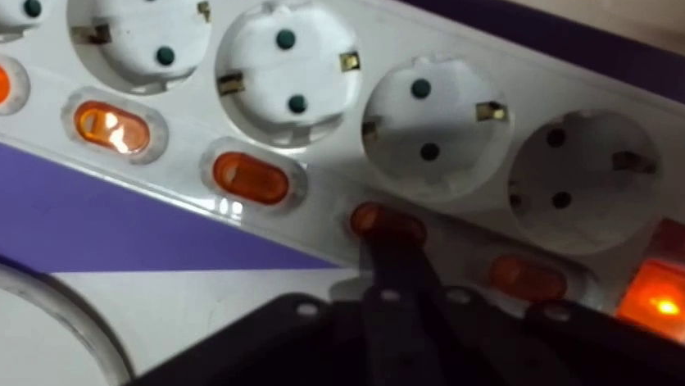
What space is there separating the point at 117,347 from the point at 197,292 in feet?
0.133

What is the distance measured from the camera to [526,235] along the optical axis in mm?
171

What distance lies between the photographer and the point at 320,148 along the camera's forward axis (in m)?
0.165

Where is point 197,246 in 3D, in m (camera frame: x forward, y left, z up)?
(0.207, 0.051, -0.019)

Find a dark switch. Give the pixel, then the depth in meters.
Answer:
(249, 177), 0.167 meters

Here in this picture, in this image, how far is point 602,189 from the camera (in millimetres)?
181

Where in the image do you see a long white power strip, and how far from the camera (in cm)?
(182,139), 16.5 cm

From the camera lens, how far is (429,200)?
0.168 metres

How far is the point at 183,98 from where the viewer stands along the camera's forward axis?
16.1cm

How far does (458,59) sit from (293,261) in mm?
89

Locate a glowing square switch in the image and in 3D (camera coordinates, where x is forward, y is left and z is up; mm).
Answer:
[668,301], at (178, -91, -31)

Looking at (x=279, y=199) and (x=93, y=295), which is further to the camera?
(x=93, y=295)

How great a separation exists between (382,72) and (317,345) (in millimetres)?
77

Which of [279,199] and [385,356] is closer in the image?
[385,356]

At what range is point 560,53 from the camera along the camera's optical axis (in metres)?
0.184

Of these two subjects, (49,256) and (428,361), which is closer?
(428,361)

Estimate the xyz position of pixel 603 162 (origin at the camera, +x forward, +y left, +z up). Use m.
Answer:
(0.180, -0.074, 0.009)

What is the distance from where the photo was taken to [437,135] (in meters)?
0.178

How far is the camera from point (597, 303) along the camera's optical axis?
177 millimetres

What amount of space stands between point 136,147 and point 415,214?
0.081m
